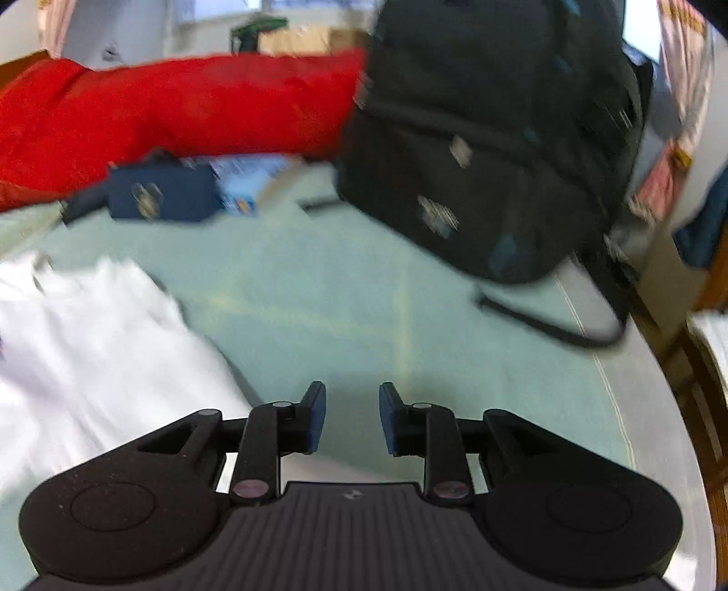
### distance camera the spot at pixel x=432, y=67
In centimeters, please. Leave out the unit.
28.2

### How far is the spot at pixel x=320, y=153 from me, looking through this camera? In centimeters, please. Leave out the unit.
51.8

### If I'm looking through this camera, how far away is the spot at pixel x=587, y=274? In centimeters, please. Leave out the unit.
34.4

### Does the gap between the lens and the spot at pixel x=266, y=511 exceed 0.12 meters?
no

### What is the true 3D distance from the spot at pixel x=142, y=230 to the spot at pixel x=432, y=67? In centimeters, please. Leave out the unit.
39.1

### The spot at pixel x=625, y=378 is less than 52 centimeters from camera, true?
yes

